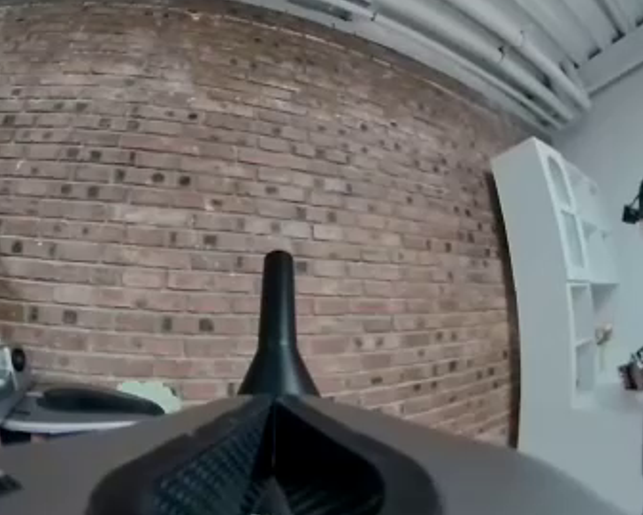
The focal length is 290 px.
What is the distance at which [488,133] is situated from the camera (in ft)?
5.066

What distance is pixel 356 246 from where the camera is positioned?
972 mm

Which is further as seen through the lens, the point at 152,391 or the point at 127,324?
the point at 127,324

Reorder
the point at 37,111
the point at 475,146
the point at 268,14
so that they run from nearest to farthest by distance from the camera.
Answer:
the point at 37,111 < the point at 268,14 < the point at 475,146

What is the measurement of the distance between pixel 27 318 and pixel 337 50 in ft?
5.029

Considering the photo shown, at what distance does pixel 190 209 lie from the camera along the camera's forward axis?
2.473 ft

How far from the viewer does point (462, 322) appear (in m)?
1.126

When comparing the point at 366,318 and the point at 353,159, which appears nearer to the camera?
the point at 366,318

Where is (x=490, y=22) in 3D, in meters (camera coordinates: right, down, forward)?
(0.894, -1.156, 1.133)

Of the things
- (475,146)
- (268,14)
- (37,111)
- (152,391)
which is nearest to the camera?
(152,391)

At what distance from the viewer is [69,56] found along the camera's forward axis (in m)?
0.645

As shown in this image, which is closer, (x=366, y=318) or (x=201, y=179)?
(x=201, y=179)

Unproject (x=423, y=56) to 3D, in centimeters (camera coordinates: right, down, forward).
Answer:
(60.9, -111.7, 142.0)

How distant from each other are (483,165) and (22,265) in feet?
6.346

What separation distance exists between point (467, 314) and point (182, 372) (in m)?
1.074

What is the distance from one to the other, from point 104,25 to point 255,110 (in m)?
0.706

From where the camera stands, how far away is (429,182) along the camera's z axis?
1.197 meters

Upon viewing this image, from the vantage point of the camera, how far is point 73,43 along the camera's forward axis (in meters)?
0.656

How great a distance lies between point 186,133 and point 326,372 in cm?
85.1

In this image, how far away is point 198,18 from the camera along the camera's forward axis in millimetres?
889

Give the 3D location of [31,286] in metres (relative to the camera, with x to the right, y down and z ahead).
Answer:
(-0.739, 0.081, 0.525)

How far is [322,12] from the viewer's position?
1.186 m

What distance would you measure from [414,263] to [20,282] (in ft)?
4.098
